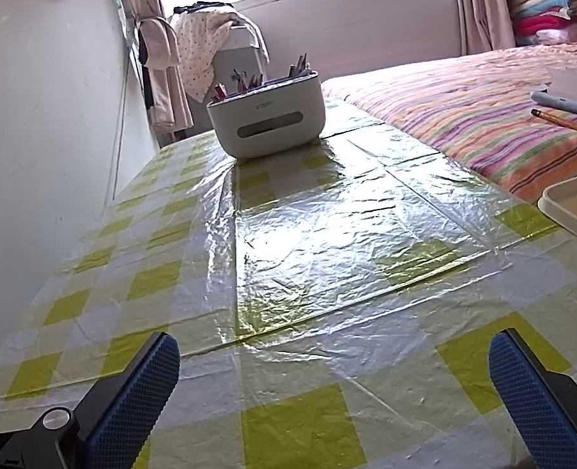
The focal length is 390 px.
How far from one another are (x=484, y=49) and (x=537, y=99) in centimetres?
253.0

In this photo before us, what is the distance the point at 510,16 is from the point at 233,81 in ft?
6.93

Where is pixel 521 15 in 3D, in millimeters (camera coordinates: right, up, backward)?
(1671, 1635, -2194)

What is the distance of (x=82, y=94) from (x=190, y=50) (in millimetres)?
1102

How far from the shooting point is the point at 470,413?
157 millimetres

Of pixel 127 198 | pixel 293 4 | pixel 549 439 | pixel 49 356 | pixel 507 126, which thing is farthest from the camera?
pixel 293 4

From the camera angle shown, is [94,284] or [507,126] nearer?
[94,284]

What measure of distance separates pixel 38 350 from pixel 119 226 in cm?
29.5

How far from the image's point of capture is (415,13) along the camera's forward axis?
2.57m

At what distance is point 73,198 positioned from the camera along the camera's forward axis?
0.95m

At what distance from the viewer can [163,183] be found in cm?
75.4

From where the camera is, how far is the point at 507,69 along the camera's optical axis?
0.97 metres

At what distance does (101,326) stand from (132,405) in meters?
0.28

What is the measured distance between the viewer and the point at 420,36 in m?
2.64

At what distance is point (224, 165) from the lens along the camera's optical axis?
0.74 metres

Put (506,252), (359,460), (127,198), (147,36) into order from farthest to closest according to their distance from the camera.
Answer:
(147,36), (127,198), (506,252), (359,460)

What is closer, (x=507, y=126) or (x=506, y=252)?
(x=506, y=252)

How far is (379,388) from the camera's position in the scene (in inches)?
7.49

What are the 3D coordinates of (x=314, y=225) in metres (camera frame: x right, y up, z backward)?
(0.026, 0.009, -0.389)

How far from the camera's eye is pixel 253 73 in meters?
2.18

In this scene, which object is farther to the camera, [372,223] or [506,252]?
[372,223]

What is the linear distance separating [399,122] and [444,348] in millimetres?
623

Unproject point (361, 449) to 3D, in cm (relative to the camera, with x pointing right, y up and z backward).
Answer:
(3.1, -9.9, -16.0)
